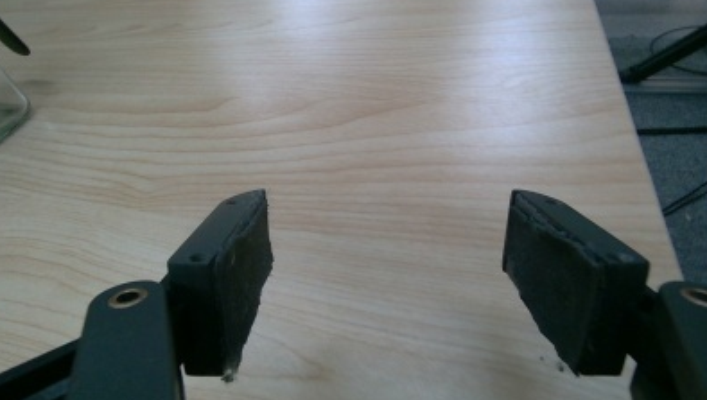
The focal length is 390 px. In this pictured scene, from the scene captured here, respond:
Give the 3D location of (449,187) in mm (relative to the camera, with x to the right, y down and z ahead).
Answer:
(38, -5, 155)

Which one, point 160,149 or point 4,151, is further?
point 4,151

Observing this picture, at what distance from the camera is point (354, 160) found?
0.569 ft

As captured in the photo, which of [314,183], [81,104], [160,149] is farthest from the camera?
[81,104]

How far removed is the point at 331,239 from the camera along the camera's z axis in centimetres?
14.7

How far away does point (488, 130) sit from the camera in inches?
6.84

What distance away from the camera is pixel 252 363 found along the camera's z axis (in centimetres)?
12.0

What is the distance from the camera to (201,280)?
0.07 metres

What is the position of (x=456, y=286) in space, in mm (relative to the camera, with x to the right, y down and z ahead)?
(34, 28, 127)

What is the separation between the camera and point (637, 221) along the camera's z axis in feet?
0.43

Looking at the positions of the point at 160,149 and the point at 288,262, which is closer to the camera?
the point at 288,262

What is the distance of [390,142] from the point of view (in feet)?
0.58

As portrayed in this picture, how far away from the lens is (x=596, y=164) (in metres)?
0.15

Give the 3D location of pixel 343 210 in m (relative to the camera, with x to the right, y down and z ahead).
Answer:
(-0.004, 0.004, 0.155)

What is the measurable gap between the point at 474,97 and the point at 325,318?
0.425ft

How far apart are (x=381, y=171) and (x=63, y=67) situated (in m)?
0.27

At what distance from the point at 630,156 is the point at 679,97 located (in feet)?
4.70

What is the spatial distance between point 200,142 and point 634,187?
0.19 m

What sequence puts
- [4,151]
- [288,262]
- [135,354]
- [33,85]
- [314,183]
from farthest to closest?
1. [33,85]
2. [4,151]
3. [314,183]
4. [288,262]
5. [135,354]

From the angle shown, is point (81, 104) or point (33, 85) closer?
point (81, 104)

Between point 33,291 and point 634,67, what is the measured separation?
1.58 meters

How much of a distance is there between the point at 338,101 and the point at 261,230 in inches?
5.05

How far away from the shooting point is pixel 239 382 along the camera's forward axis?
0.12 m
